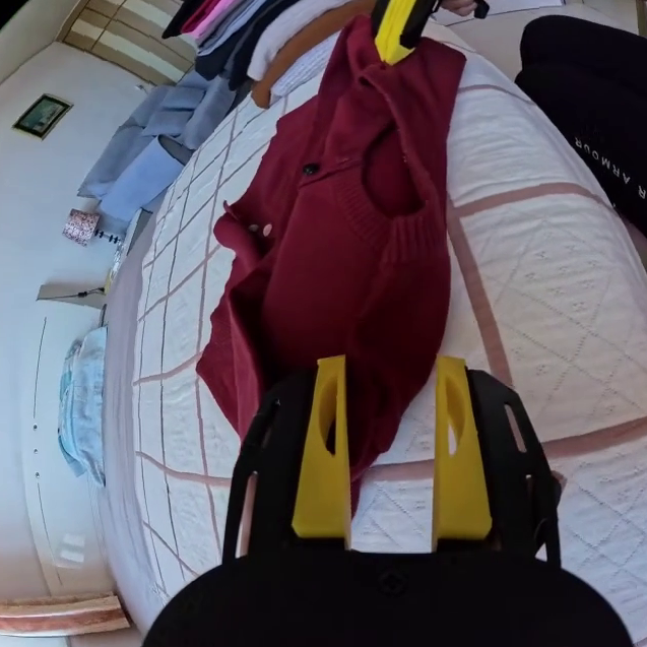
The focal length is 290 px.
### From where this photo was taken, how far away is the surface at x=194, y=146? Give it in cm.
The z-distance from the camera to the surface at x=194, y=146 is 185.6 cm.

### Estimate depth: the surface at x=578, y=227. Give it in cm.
Seen from the camera, the surface at x=578, y=227 lies at a depth of 16.5 cm.

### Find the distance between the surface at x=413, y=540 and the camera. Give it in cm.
From where the picture was taken, the surface at x=413, y=540 is about 17.9 cm away.

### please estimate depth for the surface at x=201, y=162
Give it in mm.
The depth of the surface at x=201, y=162 is 859 mm.

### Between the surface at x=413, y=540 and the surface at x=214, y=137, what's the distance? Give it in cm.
Straight-line distance, the surface at x=413, y=540 to the surface at x=214, y=137: 117.2 cm.

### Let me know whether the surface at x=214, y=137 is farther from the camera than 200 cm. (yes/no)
No.

